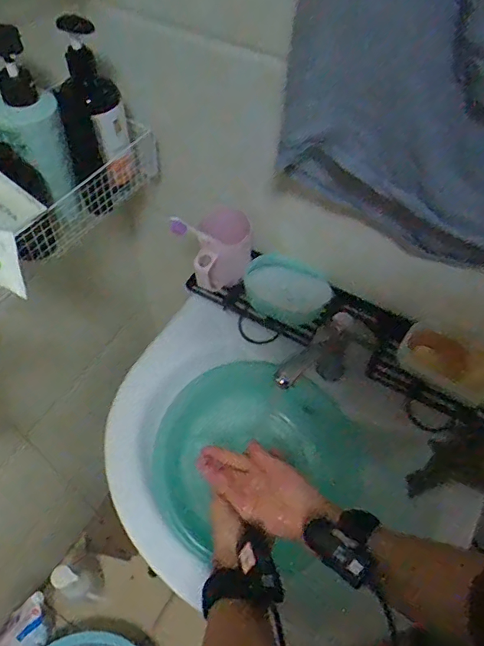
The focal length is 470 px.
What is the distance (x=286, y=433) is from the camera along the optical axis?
0.767 meters

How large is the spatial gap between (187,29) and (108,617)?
135.4 centimetres

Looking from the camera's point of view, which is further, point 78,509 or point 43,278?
point 78,509

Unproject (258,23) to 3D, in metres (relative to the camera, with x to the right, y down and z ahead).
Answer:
(0.016, -0.296, 0.464)

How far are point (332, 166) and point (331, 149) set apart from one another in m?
0.028

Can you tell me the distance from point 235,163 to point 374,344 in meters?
0.324

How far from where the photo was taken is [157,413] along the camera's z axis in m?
0.722

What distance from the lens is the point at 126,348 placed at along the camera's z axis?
3.374 feet

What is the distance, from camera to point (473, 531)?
0.732 m

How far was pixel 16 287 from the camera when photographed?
41.5 cm

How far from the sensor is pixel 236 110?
22.95 inches

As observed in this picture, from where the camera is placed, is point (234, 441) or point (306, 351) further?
point (234, 441)

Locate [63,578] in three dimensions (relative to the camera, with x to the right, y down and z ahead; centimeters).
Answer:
(-40.2, 57.4, 105.4)

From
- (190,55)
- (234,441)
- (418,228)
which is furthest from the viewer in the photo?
(234,441)

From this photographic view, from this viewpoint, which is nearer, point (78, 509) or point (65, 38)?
point (65, 38)

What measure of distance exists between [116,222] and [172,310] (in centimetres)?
21.8

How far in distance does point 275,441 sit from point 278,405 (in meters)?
0.064

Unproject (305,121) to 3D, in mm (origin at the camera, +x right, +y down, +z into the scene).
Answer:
(67, -211, 491)

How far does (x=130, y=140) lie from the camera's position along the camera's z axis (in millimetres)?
641

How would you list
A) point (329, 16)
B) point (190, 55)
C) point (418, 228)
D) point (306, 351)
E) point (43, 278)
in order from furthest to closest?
point (43, 278) > point (306, 351) > point (190, 55) > point (418, 228) > point (329, 16)

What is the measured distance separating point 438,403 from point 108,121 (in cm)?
56.0

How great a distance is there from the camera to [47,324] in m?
0.962

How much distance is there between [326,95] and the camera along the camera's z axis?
432 mm
